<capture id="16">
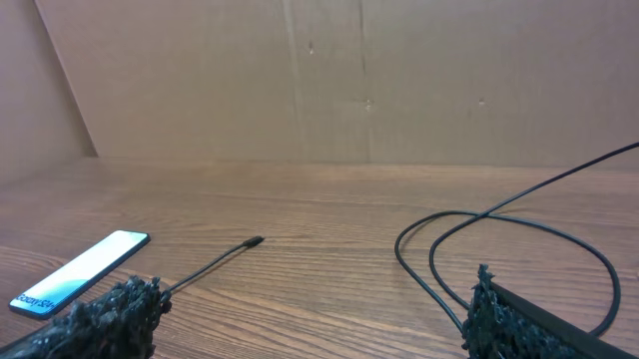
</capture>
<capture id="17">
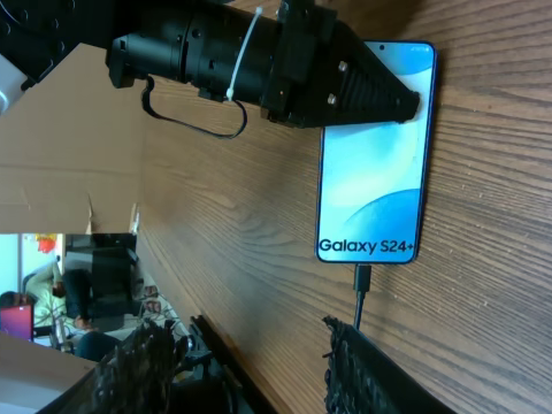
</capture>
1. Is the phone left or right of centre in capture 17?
right
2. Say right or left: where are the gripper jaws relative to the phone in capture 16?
right
